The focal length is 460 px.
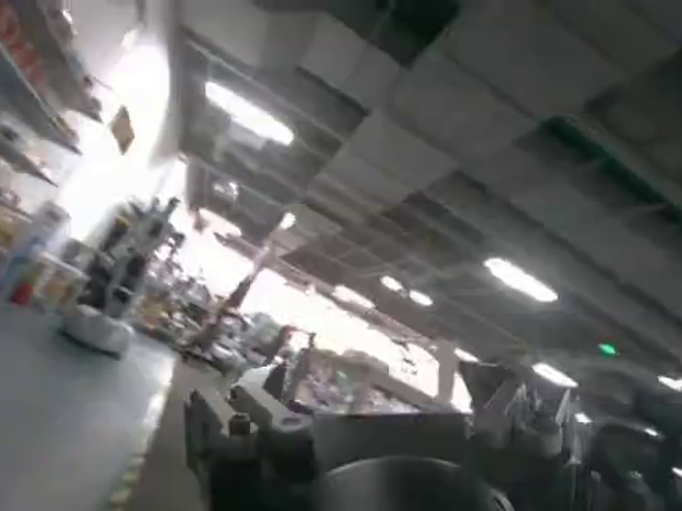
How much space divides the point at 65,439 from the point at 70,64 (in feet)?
8.219

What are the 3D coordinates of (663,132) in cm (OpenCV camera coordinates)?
(285.6, -108.8, 396.4)

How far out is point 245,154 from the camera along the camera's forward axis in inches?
381.97

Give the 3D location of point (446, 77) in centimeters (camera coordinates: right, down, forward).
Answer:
(94.5, -159.0, 409.6)

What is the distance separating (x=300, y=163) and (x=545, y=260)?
4609 millimetres

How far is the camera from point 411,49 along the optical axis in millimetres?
5161

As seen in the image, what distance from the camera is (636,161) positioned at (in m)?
4.057

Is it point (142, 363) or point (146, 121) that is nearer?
point (142, 363)

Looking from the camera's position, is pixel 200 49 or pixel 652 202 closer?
pixel 652 202

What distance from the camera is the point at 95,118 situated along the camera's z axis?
13.853ft

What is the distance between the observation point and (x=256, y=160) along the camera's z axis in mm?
9607

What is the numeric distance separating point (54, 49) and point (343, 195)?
18.418ft

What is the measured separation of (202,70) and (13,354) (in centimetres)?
593.1

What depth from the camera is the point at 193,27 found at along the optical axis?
6401mm

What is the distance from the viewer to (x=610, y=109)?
4.030m

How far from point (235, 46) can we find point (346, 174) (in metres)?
2.401

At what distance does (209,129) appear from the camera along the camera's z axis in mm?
9528

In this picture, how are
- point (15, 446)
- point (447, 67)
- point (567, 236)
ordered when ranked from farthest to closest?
1. point (567, 236)
2. point (447, 67)
3. point (15, 446)

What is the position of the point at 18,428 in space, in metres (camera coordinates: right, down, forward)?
(-1.339, 0.718, 1.921)

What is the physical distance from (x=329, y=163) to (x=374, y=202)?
101.9cm

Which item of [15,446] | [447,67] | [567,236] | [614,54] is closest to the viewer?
[15,446]

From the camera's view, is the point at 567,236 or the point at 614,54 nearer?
the point at 614,54

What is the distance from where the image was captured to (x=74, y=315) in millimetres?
4331
